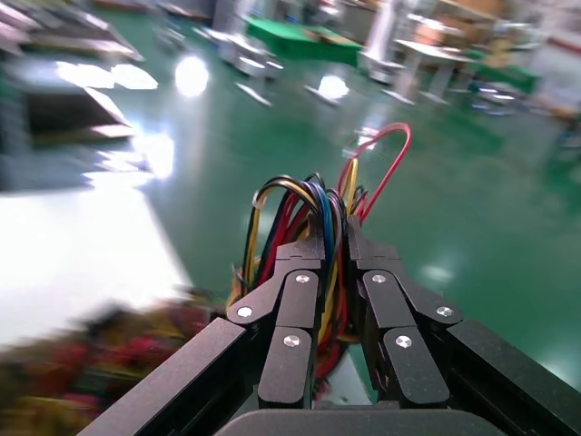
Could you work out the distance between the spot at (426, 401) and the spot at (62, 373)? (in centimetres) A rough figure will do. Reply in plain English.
Straight-line distance, the spot at (426, 401) to the spot at (62, 373): 42 centimetres.
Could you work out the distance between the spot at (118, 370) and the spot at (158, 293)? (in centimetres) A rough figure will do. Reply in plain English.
Straight-line distance, the spot at (118, 370) to the spot at (158, 293): 36 centimetres.
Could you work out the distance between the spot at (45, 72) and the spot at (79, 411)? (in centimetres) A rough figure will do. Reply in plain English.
Straight-line distance, the spot at (45, 72) to the spot at (79, 411): 127 centimetres.
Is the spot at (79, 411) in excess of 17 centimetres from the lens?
Yes
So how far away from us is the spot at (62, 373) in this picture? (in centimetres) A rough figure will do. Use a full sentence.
The camera depth at the spot at (62, 373) is 39 centimetres.
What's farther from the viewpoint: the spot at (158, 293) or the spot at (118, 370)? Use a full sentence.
Depth comparison of the spot at (158, 293) and the spot at (118, 370): the farther is the spot at (158, 293).
